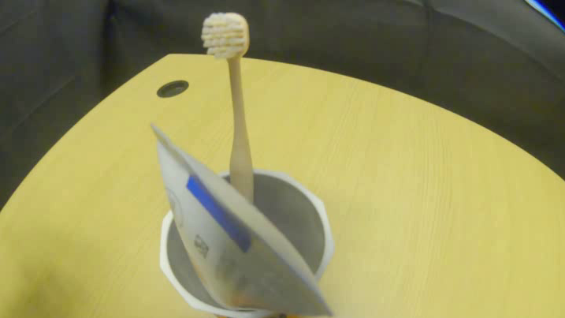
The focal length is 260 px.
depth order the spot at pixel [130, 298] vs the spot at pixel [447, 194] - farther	spot at pixel [447, 194]
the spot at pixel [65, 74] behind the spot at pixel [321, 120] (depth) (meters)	0.288
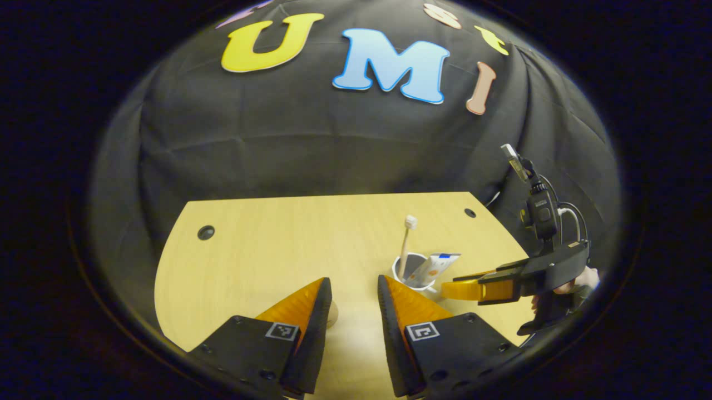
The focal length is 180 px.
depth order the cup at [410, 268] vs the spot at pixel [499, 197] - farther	spot at pixel [499, 197]
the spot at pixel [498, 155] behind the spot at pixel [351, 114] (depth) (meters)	0.167
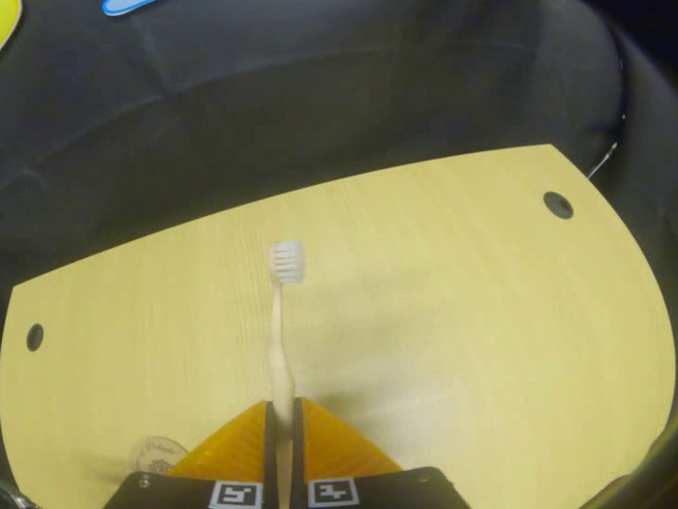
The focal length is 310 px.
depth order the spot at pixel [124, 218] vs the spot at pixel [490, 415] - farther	spot at pixel [124, 218]
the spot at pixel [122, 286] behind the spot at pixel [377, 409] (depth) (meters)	0.099
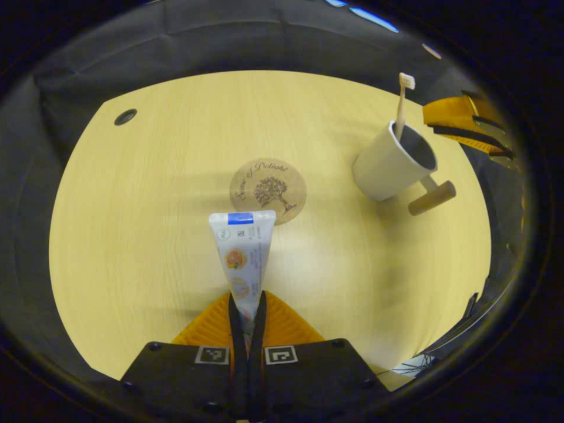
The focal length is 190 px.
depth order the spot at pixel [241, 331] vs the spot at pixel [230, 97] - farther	spot at pixel [230, 97]
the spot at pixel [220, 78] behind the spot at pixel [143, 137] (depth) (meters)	0.047
